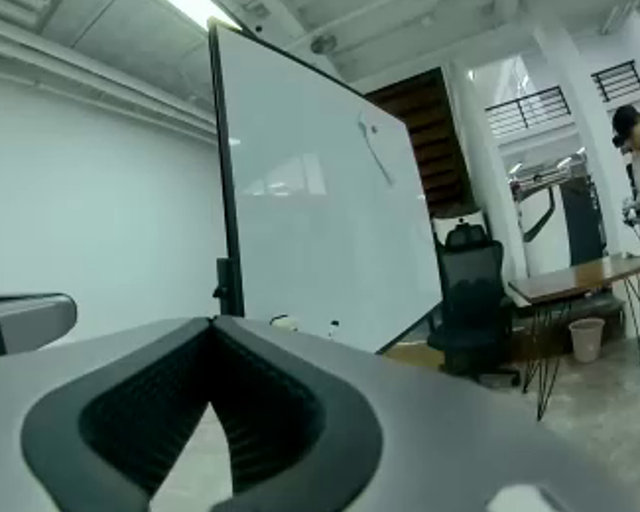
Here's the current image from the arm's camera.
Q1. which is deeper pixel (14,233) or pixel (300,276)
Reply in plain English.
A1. Pixel (14,233) sits farther back.

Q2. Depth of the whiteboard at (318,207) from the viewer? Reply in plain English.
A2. Somewhere near 0.76 m.

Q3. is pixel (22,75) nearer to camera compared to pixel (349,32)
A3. yes

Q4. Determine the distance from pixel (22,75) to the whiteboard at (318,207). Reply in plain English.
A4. I get 2.42 m.

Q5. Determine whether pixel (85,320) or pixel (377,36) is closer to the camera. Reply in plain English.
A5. Pixel (85,320) is closer to the camera.

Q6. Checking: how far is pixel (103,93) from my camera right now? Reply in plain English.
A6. I'd say 1.95 m.

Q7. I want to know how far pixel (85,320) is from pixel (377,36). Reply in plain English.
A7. Around 3.52 m, point to point.

